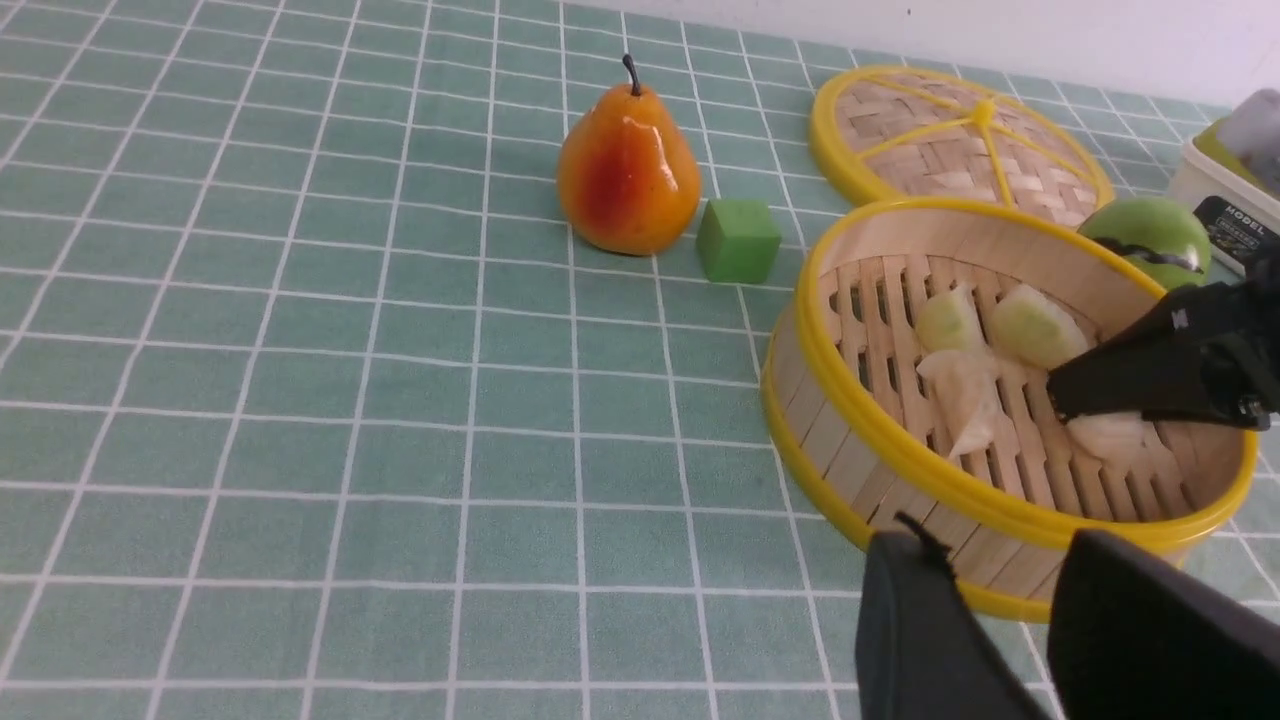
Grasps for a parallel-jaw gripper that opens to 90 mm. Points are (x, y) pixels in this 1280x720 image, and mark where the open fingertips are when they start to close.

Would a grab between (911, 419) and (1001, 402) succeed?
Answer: No

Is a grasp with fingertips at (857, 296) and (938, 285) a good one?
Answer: No

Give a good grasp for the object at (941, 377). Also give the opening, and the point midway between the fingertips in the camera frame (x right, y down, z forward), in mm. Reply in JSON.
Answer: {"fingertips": [[909, 359], [991, 371]], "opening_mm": 43, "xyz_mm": [151, -3, 449]}

